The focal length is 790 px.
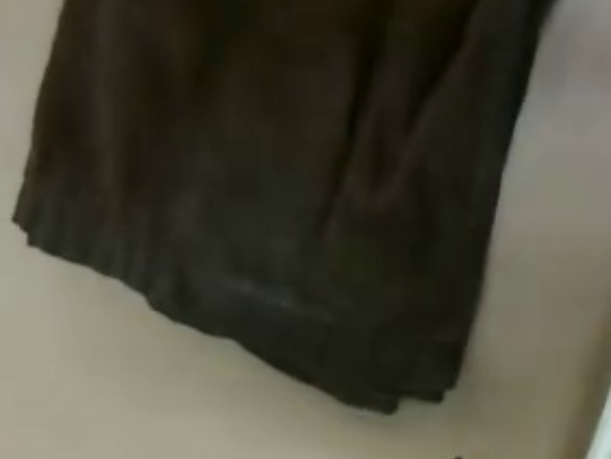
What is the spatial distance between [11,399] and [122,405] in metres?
0.054

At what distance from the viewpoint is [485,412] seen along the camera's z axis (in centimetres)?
24.5

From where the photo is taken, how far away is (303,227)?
0.241 meters

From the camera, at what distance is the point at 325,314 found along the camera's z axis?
9.62 inches

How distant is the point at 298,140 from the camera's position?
9.37 inches

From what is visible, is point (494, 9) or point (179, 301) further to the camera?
point (179, 301)

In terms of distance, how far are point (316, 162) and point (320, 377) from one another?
0.227ft

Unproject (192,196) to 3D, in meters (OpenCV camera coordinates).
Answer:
(-0.036, -0.011, 0.252)

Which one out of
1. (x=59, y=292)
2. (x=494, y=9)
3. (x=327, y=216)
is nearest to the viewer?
(x=494, y=9)

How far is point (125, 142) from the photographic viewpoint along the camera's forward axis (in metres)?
0.258

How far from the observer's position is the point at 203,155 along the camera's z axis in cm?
24.9

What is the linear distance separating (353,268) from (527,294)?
0.054 m

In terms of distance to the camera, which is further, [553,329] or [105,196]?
[105,196]

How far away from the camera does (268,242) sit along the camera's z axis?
245 mm

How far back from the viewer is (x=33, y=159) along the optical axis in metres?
0.272

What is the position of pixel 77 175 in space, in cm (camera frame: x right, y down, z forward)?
(-7.8, -1.9, 26.4)

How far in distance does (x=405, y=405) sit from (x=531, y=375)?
0.042m

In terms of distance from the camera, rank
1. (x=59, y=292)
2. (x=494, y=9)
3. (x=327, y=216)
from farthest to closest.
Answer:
(x=59, y=292)
(x=327, y=216)
(x=494, y=9)

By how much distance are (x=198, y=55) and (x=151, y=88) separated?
0.066ft

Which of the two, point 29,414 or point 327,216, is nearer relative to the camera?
point 327,216

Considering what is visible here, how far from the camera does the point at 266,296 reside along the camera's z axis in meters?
0.249

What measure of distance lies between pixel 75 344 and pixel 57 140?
79mm

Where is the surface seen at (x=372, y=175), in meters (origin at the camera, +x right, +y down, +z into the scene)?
(0.020, -0.016, 0.231)
